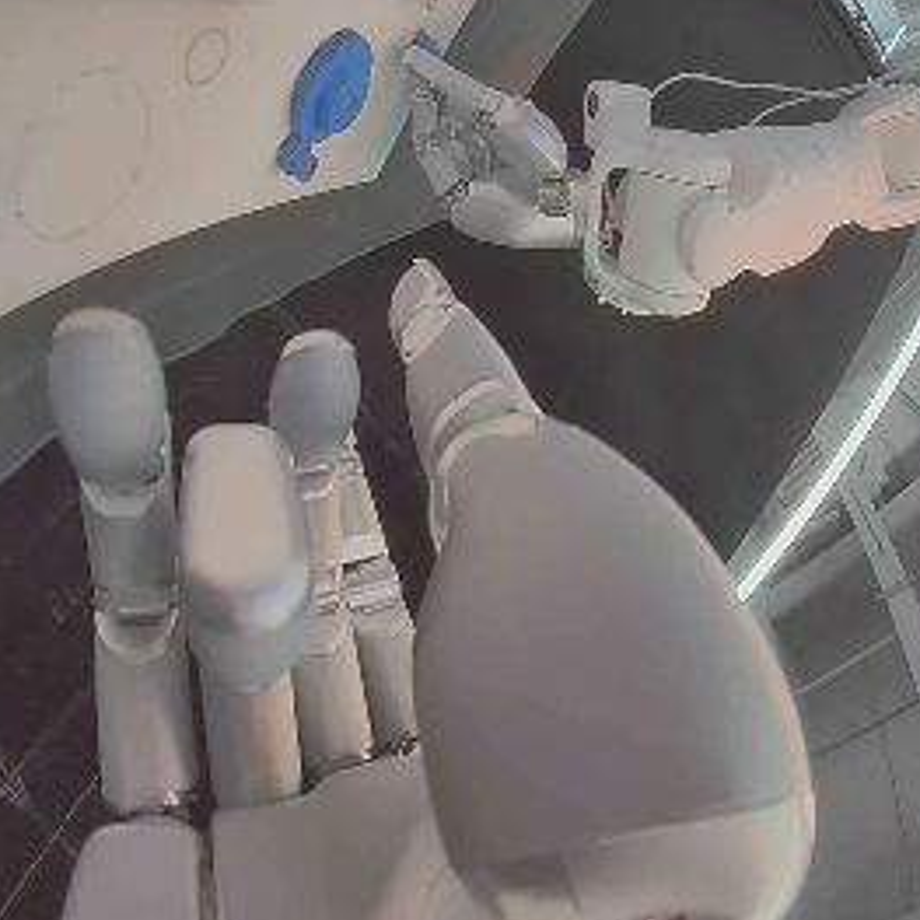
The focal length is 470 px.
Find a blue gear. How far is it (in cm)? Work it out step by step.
Pixel: (334, 78)
Edge pixels: (305, 141), (360, 31)
Apparent span = sqrt((360 - 305)^2 + (141 - 31)^2) = 123 px
Real span: about 6.2 cm
Depth = focal length * real span / apparent span = 470 * 6.2 / 123 = 23.7 cm
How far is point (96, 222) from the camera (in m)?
0.16
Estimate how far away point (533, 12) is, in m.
0.43
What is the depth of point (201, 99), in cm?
17.1
